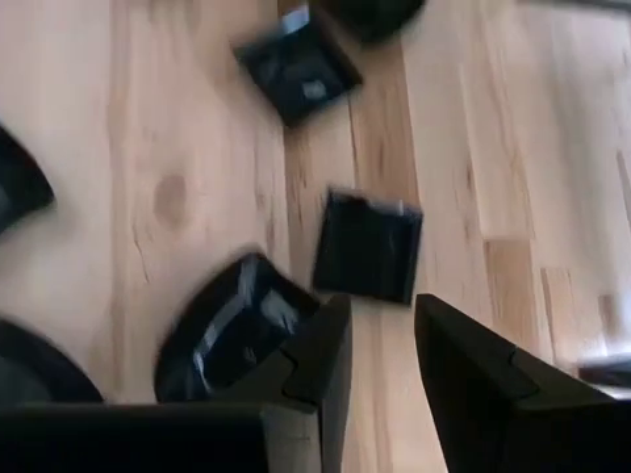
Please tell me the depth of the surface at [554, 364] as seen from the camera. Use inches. 10.8 in
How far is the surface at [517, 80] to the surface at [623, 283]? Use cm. 17.3 cm
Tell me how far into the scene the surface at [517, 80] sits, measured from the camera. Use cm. 31.5 cm
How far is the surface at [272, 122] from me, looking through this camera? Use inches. 10.5 in
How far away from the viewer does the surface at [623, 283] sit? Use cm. 30.0 cm
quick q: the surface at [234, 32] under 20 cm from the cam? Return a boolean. False
